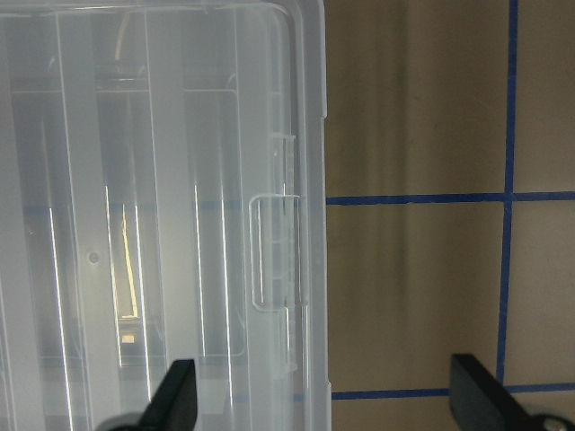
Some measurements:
What's the camera depth reading for pixel [374, 54]?
[A] 26.6 centimeters [B] 15.2 centimeters [C] 46.6 centimeters [D] 8.6 centimeters
C
What's the camera depth reading for pixel [174, 383]?
[A] 22.6 centimeters [B] 40.2 centimeters [C] 71.7 centimeters [D] 12.7 centimeters
D
What's the camera depth reading for pixel [518, 94]?
[A] 23.0 centimeters [B] 47.4 centimeters [C] 97.6 centimeters
B
What's the camera depth reading for pixel [522, 53]?
[A] 31.3 centimeters [B] 69.9 centimeters [C] 21.0 centimeters [D] 46.8 centimeters
D
